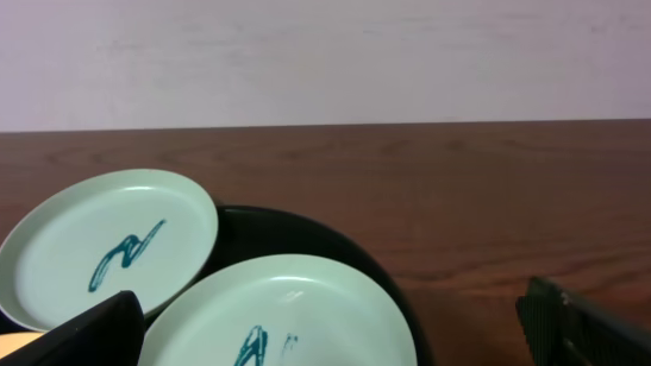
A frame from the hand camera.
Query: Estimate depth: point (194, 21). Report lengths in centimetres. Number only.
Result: 53
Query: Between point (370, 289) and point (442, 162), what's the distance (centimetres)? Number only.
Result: 24
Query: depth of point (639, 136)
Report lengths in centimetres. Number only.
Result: 48
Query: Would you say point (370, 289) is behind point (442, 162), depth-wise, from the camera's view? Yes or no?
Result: no
